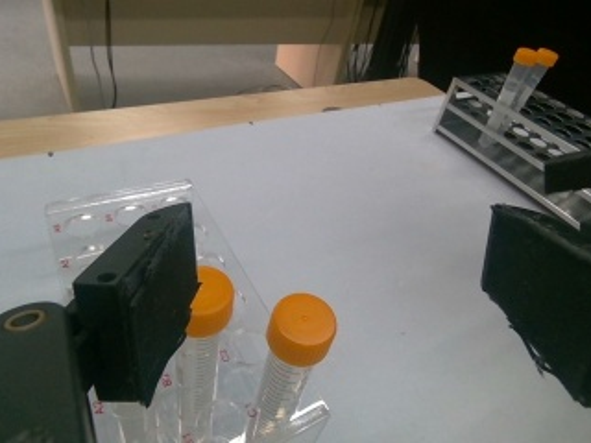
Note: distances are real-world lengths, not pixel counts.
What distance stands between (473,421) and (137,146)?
1.151ft

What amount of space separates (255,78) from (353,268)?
2113mm

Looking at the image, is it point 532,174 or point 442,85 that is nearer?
point 532,174

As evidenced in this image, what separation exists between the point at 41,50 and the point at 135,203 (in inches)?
90.97

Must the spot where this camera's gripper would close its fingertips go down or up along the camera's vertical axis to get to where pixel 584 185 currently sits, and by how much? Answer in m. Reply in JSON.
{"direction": "up", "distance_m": 0.024}

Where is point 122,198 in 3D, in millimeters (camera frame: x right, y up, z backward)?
(-96, 13, -223)

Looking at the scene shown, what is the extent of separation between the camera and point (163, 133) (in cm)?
44.1

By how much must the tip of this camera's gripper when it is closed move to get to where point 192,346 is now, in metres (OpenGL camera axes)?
(-0.044, -0.039, -0.020)

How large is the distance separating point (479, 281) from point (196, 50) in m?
2.438

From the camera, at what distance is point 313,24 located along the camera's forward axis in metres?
1.640

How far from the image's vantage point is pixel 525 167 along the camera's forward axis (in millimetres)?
437

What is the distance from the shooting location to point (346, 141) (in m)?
0.460

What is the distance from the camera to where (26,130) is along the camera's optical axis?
402 mm

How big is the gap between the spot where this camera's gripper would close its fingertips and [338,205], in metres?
0.260

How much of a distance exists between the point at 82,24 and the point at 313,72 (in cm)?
115.1

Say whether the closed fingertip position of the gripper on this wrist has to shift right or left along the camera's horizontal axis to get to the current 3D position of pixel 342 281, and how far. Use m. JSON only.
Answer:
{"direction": "right", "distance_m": 0.025}

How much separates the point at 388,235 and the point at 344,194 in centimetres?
6.1

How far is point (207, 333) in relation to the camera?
125mm

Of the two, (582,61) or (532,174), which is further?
(582,61)

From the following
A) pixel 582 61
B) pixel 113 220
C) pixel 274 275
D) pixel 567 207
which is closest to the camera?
pixel 113 220

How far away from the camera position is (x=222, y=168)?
37.9 centimetres

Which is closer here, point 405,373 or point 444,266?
point 405,373

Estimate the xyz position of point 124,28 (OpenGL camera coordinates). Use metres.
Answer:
(-0.577, 0.652, -1.350)

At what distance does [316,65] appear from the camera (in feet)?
6.795

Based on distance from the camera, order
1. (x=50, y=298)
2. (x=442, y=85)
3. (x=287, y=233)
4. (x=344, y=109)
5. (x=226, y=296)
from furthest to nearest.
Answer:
(x=442, y=85), (x=344, y=109), (x=287, y=233), (x=50, y=298), (x=226, y=296)

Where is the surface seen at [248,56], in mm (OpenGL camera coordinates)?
(-290, 1020, -2471)

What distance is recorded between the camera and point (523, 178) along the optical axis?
43.2 centimetres
